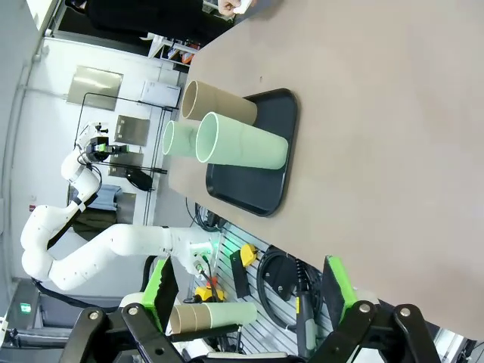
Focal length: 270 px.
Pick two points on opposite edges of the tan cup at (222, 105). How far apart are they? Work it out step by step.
Physical size: about 17.2 cm
Endpoints: (183, 97), (256, 112)
Apparent size = sqrt((256 - 183)^2 + (112 - 97)^2) = 75 px
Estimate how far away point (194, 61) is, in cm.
106.8
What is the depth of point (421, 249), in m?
0.28
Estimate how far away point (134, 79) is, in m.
3.75
